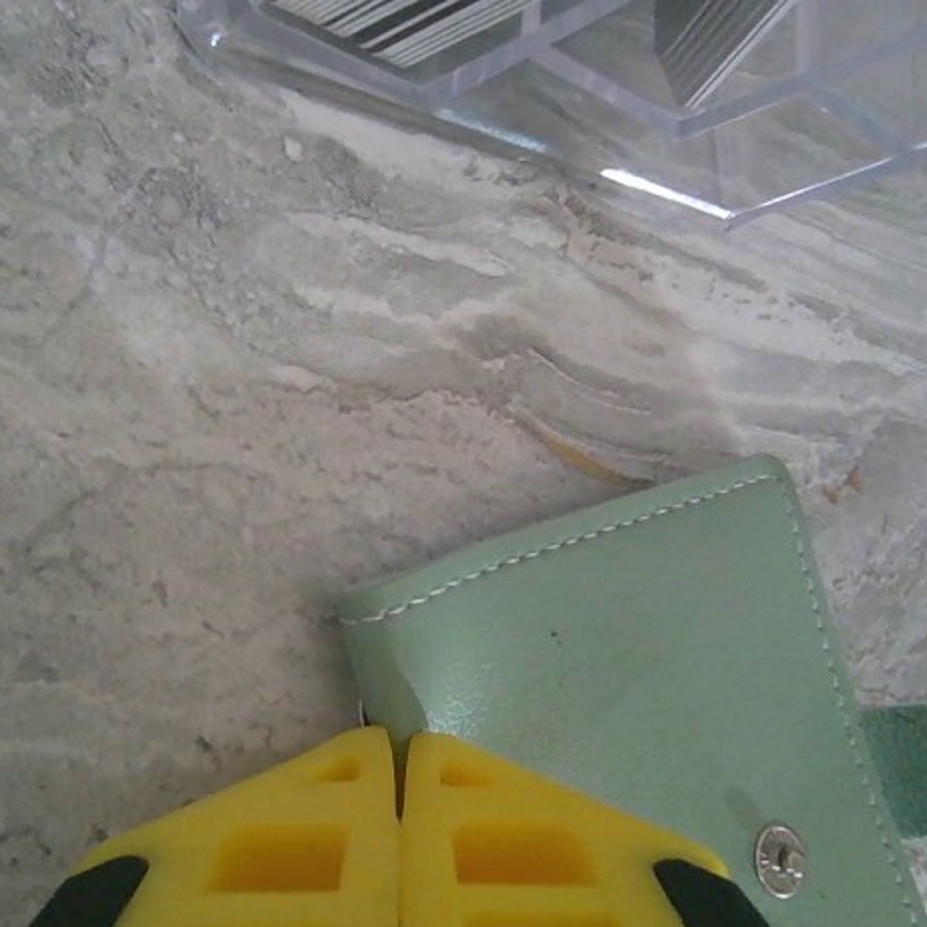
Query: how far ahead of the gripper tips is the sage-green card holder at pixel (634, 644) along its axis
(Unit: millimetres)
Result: 15 mm
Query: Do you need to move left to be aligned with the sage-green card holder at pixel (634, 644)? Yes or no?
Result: no
